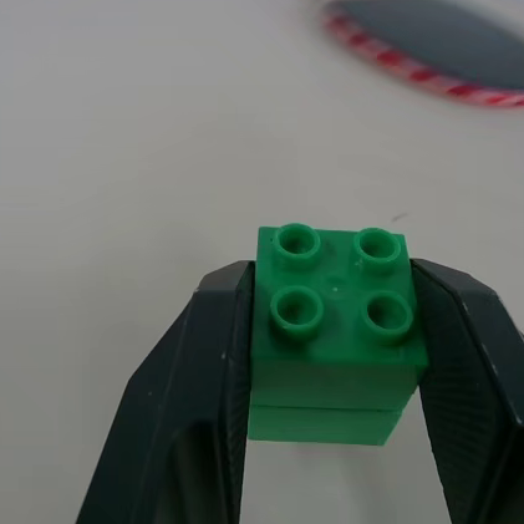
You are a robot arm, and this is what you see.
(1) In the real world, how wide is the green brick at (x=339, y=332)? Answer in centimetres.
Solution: 2.7 cm wide.
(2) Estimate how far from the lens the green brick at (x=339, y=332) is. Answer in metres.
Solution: It's roughly 0.084 m from the lens.
